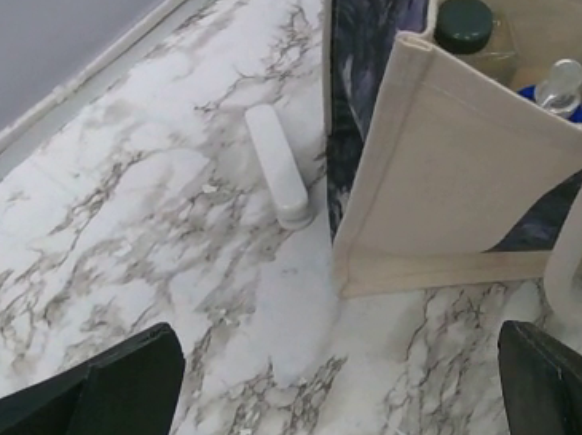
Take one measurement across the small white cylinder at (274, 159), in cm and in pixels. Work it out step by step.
Real span ≈ 10.7 cm
Endpoints: (254, 108), (301, 226)
Span in the image = √((301 − 254)² + (226 − 108)²) = 127 px
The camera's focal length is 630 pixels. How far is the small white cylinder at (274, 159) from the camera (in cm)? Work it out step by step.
Depth = focal length × real span / span in the image = 630 × 10.7 / 127 = 53.1 cm
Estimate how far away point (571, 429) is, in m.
0.099
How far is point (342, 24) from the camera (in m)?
0.403
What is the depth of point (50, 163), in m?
0.538
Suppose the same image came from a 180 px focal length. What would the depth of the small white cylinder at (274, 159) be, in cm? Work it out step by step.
Depth = focal length × real span / span in the image = 180 × 10.7 / 127 = 15.2 cm
